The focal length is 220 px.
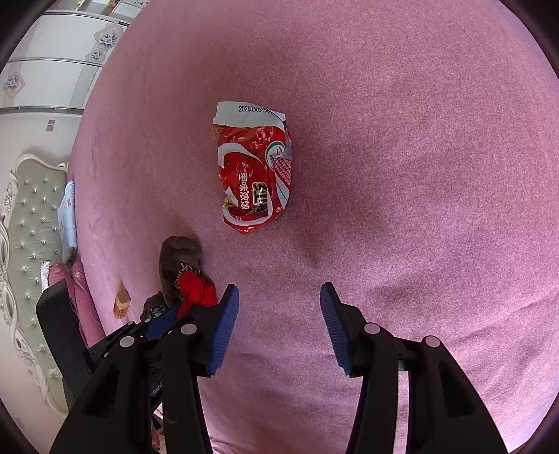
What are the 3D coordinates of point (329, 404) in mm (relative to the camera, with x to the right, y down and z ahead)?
(48, 158, 152)

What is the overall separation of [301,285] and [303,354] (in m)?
0.065

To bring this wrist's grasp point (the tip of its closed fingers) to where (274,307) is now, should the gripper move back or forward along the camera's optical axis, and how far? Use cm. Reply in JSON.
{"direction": "forward", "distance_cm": 3.7}

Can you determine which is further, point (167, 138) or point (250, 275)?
point (167, 138)

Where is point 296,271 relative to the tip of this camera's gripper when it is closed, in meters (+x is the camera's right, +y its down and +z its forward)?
(0.011, -0.011, 0.023)

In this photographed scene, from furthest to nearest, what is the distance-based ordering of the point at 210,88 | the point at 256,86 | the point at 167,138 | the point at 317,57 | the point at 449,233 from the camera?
the point at 167,138, the point at 210,88, the point at 256,86, the point at 317,57, the point at 449,233

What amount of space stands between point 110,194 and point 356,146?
49.0cm

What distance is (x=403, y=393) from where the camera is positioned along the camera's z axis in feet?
0.390

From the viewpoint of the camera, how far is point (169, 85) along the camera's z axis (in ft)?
0.731

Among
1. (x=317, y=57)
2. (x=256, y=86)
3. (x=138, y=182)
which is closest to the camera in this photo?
(x=317, y=57)

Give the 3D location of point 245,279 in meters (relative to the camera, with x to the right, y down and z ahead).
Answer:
(-0.028, 0.037, 0.179)

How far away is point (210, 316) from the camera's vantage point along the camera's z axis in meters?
0.090

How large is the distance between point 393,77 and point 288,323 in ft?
0.644

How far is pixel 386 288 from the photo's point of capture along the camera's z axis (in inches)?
4.70

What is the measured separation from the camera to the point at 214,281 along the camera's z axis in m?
0.200

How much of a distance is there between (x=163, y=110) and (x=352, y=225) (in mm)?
282

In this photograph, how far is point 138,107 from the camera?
0.280m

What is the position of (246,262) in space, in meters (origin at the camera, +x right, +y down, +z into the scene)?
(-0.026, 0.022, 0.175)

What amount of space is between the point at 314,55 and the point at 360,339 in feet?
0.604

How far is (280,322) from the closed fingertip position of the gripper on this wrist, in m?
0.049

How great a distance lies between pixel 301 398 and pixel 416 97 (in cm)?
26.3

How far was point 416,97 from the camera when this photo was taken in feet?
0.301

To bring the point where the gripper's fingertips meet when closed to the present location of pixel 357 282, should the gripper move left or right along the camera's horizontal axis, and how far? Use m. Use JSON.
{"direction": "right", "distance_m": 0.049}

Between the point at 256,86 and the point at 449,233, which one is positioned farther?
the point at 256,86

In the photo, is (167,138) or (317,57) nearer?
(317,57)

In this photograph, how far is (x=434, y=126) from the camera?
0.296ft

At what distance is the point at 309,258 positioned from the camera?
144 mm
